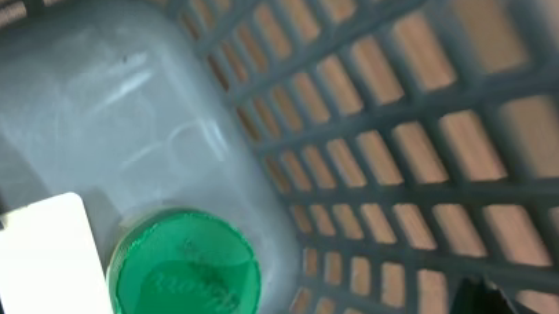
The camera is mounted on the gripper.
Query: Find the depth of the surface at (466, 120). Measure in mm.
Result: About 149 millimetres
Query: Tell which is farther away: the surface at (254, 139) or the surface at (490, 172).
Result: The surface at (254, 139)
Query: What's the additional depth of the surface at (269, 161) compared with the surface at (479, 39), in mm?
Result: About 144 millimetres
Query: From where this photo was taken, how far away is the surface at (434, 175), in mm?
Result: About 172 millimetres
